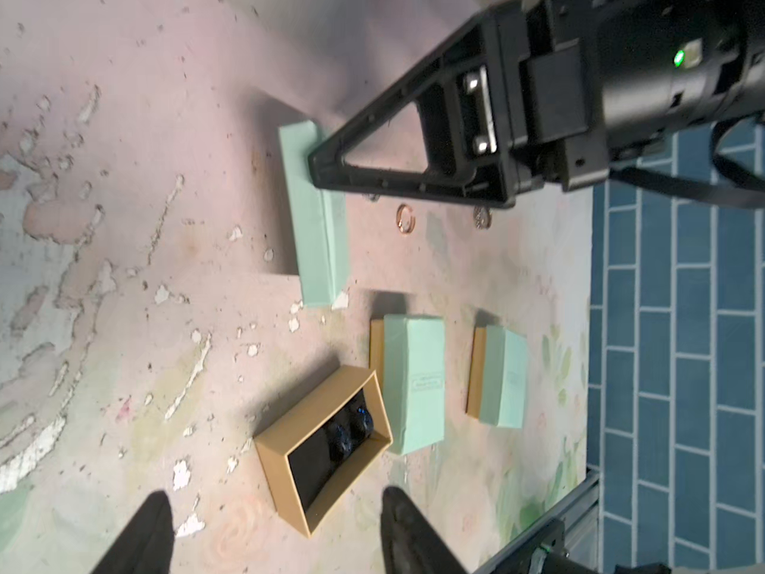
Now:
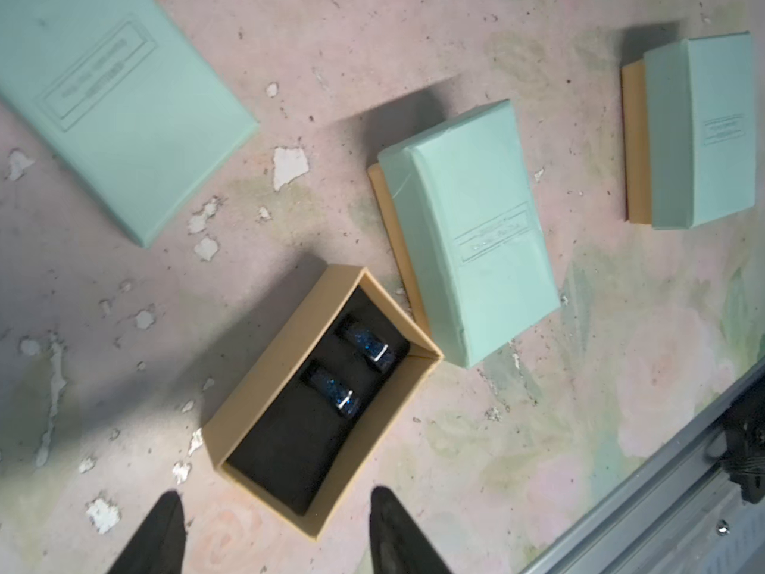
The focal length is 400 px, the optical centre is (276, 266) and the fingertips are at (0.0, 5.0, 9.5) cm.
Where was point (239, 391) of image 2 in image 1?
[283, 420]
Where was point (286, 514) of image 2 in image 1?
[297, 510]
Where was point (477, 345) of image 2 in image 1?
[408, 442]
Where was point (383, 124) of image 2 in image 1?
[381, 302]
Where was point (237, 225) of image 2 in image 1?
[310, 319]
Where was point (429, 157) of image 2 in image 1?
[411, 327]
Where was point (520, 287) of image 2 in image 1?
[432, 417]
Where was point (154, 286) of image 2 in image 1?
[264, 333]
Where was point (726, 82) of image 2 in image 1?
[517, 356]
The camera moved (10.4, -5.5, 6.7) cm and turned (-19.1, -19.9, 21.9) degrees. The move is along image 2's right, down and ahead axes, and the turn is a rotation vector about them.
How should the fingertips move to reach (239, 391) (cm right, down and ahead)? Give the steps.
In image 1: (283, 420)
Lens distortion: small
Without the rotation = (283, 420) rotated by (19.1, 19.9, -21.9) degrees = (456, 247)
Shift in x = 456 − 239 = 217 px
Pixels from centre = 456 − 276 = 180 px
Depth = (focal length × move right − pixels from centre × move ahead) ÷ shift = (400 × 10.4 − 180 × 6.7) ÷ 217 = (4160 − 1206) ÷ 217 = 2954 ÷ 217 = 13.6 cm
Right of the camera ≈ -1.2 cm
Down from the camera ≈ 3.9 cm
Offset = (right, down, depth) − fingertips = (-1.2, 3.9, 13.6) − (0.0, 5.0, 9.5) = (-1.2, -1.1, 4.1) cm
If I closed now, would that point be between the fingertips? no
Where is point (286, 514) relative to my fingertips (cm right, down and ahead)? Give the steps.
In image 1: (297, 510)
Lens distortion: small
Without the rotation = (297, 510) rotated by (19.1, 19.9, -21.9) degrees = (497, 321)
Shift in x = 497 − 286 = 211 px
Pixels from centre = 497 − 276 = 221 px
Depth = (focal length × move right − pixels from centre × move ahead) ÷ shift = (400 × 10.4 − 221 × 6.7) ÷ 211 = (4160 − 1480.7) ÷ 211 = 2679.3 ÷ 211 = 12.7 cm
Right of the camera ≈ 0.3 cm
Down from the camera ≈ 7.3 cm
Offset = (right, down, depth) − fingertips = (0.3, 7.3, 12.7) − (0.0, 5.0, 9.5) = (0.3, 2.3, 3.2) cm
If I closed now, would that point be between the fingertips? no
